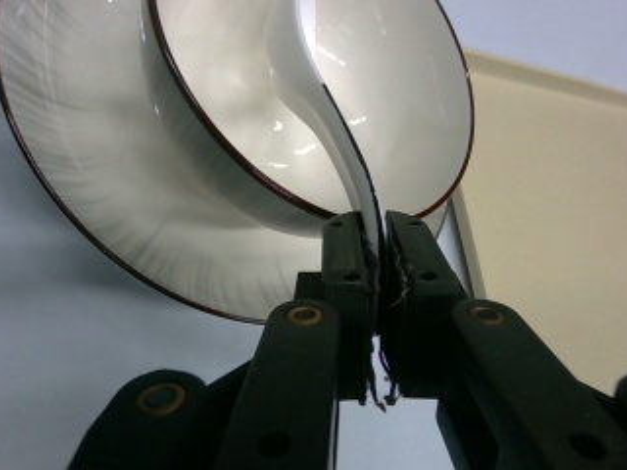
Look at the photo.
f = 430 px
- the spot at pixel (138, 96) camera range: 153mm
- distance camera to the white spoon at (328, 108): 98mm
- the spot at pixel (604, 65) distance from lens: 409mm
